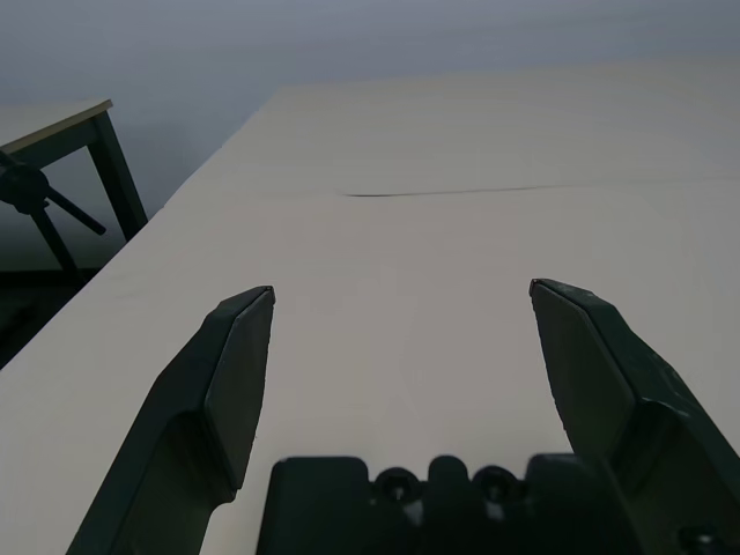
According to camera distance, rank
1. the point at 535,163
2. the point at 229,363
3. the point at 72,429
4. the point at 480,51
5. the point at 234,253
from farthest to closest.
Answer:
the point at 480,51, the point at 535,163, the point at 234,253, the point at 72,429, the point at 229,363

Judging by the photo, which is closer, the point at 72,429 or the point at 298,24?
the point at 72,429

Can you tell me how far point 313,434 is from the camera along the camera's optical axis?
21.0 centimetres

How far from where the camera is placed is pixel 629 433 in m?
0.079

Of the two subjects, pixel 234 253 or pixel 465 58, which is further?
pixel 465 58

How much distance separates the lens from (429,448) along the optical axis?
0.199m

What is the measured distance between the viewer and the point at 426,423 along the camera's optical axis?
0.691 feet

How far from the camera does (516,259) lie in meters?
0.328

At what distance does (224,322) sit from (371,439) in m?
0.129

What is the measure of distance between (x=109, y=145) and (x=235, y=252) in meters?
0.982

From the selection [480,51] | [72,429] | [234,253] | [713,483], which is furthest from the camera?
[480,51]

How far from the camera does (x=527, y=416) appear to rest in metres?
0.209

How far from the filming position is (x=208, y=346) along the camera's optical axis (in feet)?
0.297

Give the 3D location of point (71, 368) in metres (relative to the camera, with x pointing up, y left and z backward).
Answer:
(-0.051, 0.174, -0.260)

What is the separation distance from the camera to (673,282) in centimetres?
29.1

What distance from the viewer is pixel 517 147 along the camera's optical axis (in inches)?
20.90

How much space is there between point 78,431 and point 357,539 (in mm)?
220

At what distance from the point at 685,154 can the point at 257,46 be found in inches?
36.12

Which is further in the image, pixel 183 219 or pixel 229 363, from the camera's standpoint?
pixel 183 219

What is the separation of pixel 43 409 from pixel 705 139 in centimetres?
64.6

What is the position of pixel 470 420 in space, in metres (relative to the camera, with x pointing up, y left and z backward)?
(-0.065, -0.045, -0.211)

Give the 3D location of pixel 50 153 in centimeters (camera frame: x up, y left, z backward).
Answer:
(27.5, 69.4, -97.1)

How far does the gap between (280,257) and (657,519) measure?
31.1 centimetres
